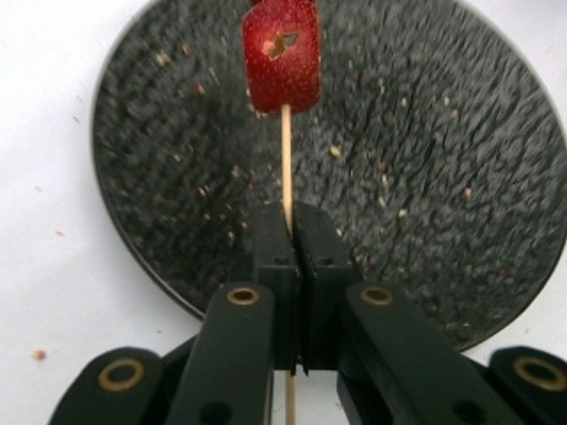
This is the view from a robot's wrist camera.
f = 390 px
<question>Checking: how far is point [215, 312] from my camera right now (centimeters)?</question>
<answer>Roughly 6.7 cm from the viewpoint.</answer>
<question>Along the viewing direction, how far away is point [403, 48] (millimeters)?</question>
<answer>That's 207 mm.</answer>
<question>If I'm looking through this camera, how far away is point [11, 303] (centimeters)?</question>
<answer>It's roughly 13.8 cm from the lens.</answer>
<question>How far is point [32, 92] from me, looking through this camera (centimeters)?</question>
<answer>Approximately 17.4 cm.</answer>
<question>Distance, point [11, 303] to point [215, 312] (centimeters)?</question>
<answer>Looks like 11.8 cm.</answer>
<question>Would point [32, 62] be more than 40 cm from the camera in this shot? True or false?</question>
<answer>False.</answer>
